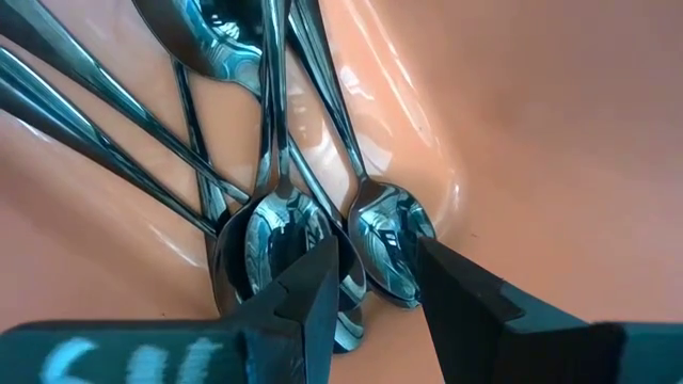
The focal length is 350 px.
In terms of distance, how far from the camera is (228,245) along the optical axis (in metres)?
0.156

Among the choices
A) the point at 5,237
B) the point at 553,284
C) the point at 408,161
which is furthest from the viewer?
the point at 408,161

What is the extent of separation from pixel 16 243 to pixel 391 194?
154mm

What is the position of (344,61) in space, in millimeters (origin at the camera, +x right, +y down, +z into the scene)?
(-1, -62, 161)

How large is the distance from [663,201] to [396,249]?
0.356 ft

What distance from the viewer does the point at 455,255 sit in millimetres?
90

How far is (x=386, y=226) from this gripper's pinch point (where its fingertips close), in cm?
7.2

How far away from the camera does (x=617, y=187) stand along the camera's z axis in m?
0.120

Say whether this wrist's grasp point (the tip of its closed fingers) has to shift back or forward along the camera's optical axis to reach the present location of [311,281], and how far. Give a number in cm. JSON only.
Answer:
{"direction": "back", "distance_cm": 3.4}

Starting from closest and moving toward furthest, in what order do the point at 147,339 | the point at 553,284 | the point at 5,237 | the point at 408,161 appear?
1. the point at 147,339
2. the point at 5,237
3. the point at 553,284
4. the point at 408,161

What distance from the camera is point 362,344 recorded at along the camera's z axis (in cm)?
20.1

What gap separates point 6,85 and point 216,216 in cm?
8.8

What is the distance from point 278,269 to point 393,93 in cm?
10.3

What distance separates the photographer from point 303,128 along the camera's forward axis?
0.167m

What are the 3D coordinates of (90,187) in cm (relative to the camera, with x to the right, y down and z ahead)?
(-10.9, -0.3, 14.5)

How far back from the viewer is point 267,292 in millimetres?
69

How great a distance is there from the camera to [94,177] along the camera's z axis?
14.4cm

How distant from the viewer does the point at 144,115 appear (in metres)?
0.143

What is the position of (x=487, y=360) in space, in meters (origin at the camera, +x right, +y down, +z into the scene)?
(0.026, 0.030, 0.063)

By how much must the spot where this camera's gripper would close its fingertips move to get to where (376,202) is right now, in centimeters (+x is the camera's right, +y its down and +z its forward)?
(0.5, -1.4, 7.1)

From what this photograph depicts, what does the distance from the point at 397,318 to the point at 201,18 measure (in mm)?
175

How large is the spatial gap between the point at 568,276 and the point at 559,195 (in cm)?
3.6

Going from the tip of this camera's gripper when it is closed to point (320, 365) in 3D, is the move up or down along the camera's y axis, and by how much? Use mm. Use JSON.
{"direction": "down", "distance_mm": 21}

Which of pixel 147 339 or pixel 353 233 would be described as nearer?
pixel 147 339

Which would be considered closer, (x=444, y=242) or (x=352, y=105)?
(x=352, y=105)

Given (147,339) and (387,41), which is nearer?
(147,339)

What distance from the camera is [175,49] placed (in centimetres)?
12.9
